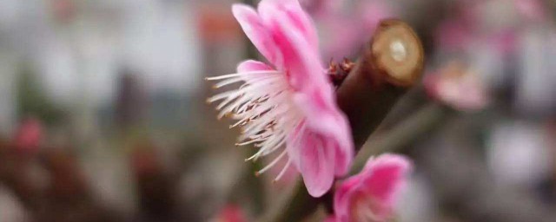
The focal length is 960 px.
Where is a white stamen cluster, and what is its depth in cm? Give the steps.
Position in the image: (260, 112)
Edges: (238, 73), (288, 166)
Size in the image = √((288 - 238)² + (166 - 73)²) = 106 px
Actual size ≈ 1.4 cm
Distance from the camera = focal length × actual size / size in the image = 960 × 1.4 / 106 = 12.7 cm
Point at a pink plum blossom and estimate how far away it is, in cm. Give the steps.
Position in the image: (457, 88)
Edges: (426, 76), (488, 100)
Size in the image = √((488 - 426)² + (100 - 76)²) = 66 px
Actual size ≈ 1.4 cm
Distance from the camera = focal length × actual size / size in the image = 960 × 1.4 / 66 = 20.4 cm
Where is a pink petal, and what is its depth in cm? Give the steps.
Position in the image: (328, 127)
Edges: (304, 94), (348, 169)
Size in the image = √((348 - 304)² + (169 - 94)²) = 87 px
Actual size ≈ 1.0 cm
Distance from the camera = focal length × actual size / size in the image = 960 × 1.0 / 87 = 11.0 cm
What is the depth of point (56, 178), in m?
0.231
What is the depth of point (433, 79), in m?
0.198
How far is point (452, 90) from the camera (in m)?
0.199
